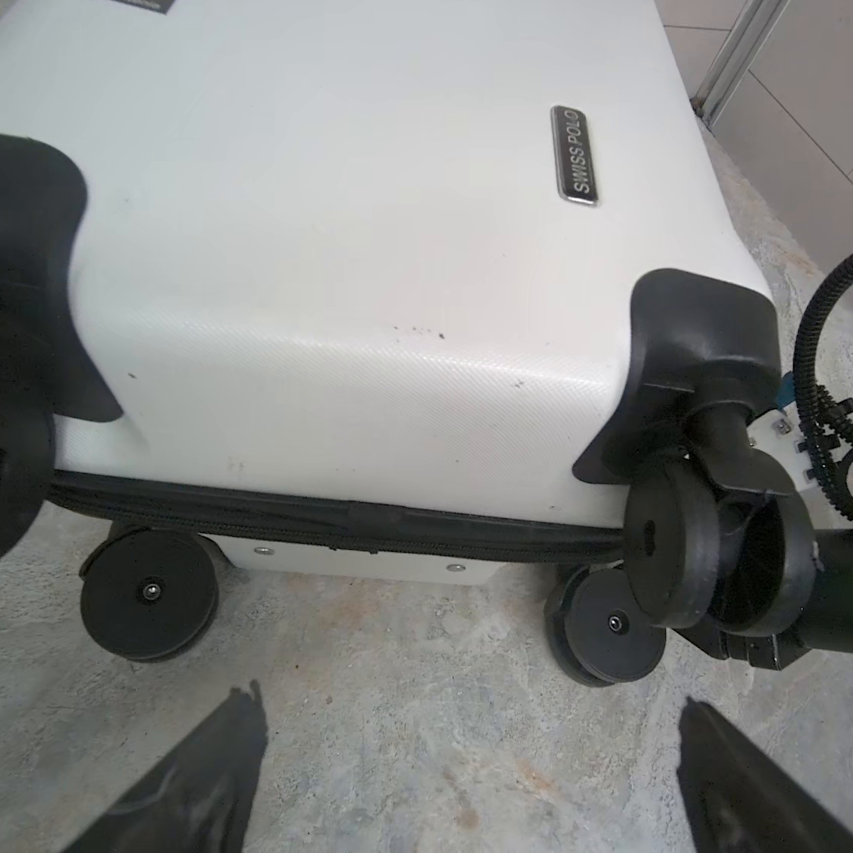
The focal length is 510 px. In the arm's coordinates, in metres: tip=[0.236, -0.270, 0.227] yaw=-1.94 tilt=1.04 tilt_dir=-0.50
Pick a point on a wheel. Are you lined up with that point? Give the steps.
Wheel: pixel (152, 592)
Going straight down, the gripper lands at: (373, 751)
Gap right in the image ~ -0.120 m
Gap up in the image ~ 0.065 m
Image right, in the arm's axes = (cos(yaw), sin(yaw)) = (cos(-1.94), sin(-1.94)) = (-0.361, -0.933)
Image up, in the arm's axes = (-sin(yaw), cos(yaw)) = (0.933, -0.361)
Move = gap right * image right + gap up * image up = -0.120 * (-0.361, -0.933) + 0.065 * (0.933, -0.361) = (0.104, 0.088) m
Goal = tip + move = (0.236, -0.270) + (0.104, 0.088) = (0.340, -0.182) m
Length of the move = sqrt(0.104**2 + 0.088**2) = 0.136 m
Lined up (within 0.02 m)? 0.136 >= 0.02, so no
